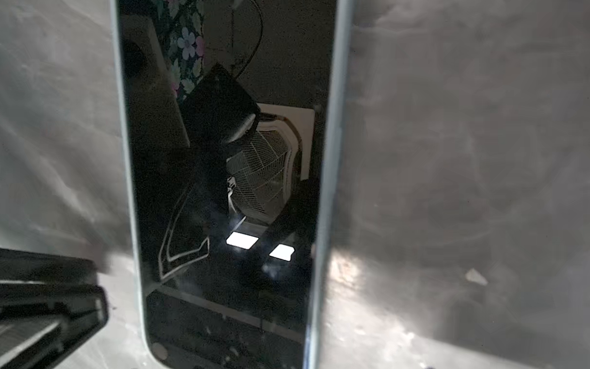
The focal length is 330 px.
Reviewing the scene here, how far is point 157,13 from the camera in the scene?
0.10m

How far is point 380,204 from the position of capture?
4.07 inches

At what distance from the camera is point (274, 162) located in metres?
0.10

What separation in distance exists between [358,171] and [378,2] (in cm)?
4.3

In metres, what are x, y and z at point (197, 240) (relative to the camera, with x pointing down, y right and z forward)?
(0.020, -0.036, 0.118)

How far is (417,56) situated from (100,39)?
0.344 feet

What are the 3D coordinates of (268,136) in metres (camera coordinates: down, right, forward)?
(-0.014, -0.009, 0.103)

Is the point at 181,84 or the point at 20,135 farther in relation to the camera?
the point at 20,135

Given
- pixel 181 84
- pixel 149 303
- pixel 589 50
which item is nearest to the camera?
pixel 589 50

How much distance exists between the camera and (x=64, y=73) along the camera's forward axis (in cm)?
12.1

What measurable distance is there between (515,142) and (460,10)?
35 millimetres

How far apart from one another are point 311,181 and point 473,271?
5.5 cm

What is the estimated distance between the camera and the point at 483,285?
10.2cm

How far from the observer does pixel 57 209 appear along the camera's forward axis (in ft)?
0.46

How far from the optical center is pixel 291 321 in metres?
0.12

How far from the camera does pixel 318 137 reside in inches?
3.92

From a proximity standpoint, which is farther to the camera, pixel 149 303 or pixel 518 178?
pixel 149 303

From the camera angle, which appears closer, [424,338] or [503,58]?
[503,58]

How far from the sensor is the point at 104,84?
4.64 inches

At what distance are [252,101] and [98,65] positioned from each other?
6.3 cm

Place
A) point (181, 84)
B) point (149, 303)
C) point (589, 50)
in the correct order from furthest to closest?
point (149, 303)
point (181, 84)
point (589, 50)

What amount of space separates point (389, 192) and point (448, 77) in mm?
33

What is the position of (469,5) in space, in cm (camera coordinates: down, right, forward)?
(-4.1, 4.3, 8.6)
